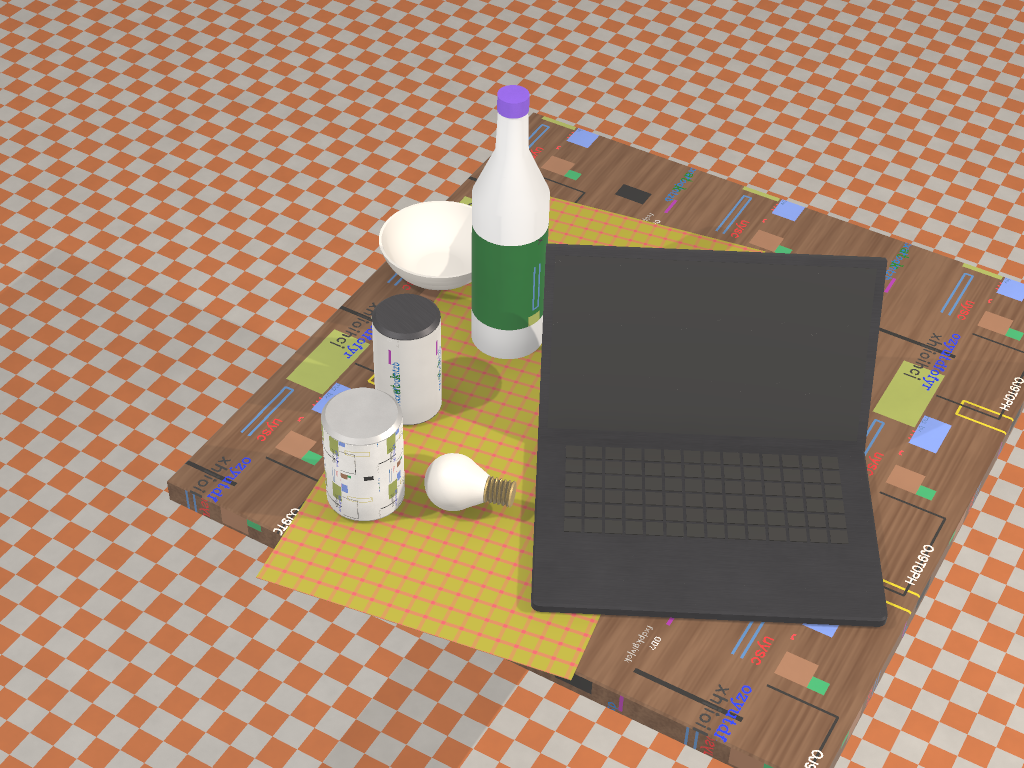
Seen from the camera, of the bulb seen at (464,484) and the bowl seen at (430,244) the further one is the bowl.
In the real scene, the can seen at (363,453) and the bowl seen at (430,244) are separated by 0.42 m, point to point.
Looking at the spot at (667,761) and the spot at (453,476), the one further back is the spot at (667,761).
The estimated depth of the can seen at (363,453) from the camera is 1.60 m.
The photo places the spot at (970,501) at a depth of 1.71 m.
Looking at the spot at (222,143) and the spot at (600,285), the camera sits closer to the spot at (600,285).
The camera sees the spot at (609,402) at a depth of 1.72 m.
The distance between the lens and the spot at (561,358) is 1.71 m.
